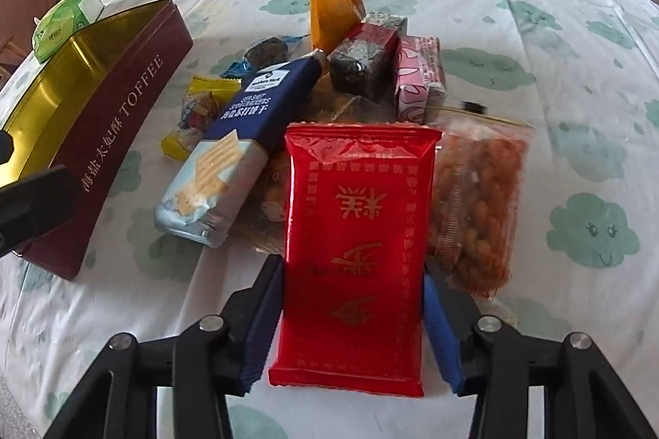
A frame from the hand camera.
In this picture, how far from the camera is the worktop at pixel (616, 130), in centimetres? 16.5 cm
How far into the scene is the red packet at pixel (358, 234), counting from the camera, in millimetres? 111 mm
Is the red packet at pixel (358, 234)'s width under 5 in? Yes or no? yes
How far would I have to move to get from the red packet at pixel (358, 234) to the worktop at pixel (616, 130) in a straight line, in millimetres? 200 mm
